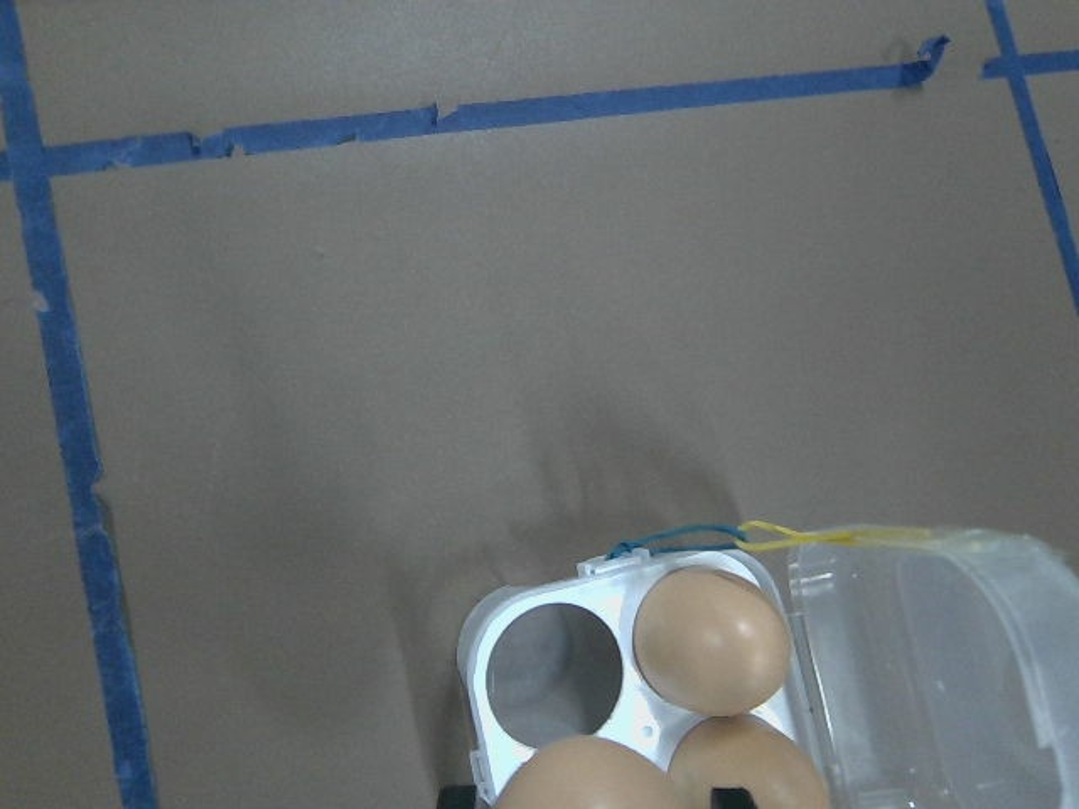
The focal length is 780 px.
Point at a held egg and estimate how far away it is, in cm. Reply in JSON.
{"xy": [582, 781], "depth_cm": 15.8}
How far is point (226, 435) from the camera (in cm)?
24.6
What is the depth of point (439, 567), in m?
0.258
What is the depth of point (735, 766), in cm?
22.6
